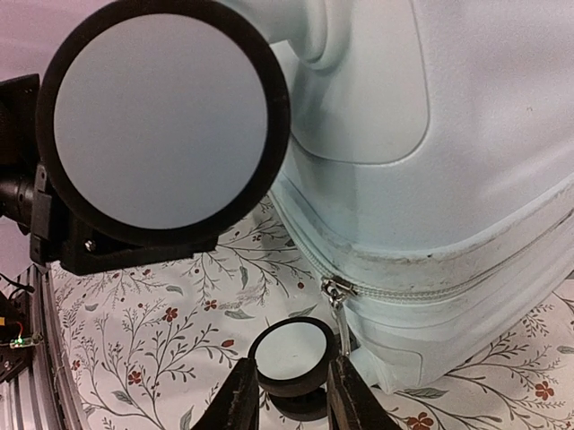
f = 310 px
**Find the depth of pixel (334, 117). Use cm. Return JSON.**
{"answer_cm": 7.7}

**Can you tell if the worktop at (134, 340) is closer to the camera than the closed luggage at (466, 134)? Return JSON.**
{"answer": false}

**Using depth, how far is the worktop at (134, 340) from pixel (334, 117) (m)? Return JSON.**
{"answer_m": 0.293}

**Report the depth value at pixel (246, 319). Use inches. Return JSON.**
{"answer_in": 10.2}

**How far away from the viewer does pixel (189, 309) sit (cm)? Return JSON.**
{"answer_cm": 28.5}

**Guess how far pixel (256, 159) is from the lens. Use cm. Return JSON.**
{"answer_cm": 6.1}

